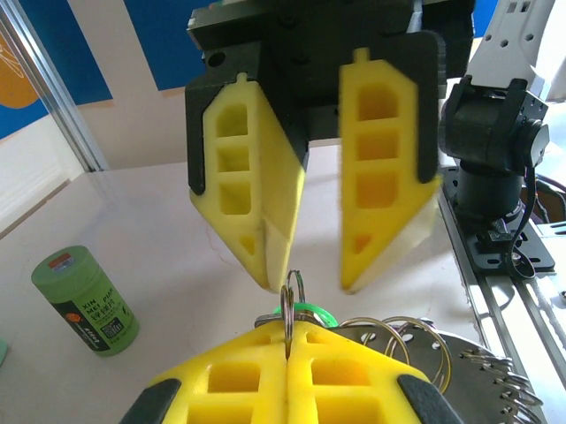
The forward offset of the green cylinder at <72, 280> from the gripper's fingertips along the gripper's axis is 17.1 cm.
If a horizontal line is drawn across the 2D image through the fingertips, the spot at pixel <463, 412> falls below it.
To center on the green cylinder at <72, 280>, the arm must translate left.
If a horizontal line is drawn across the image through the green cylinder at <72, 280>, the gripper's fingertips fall below it.
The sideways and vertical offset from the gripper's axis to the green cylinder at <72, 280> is 18.4 cm to the left and 11.0 cm down.
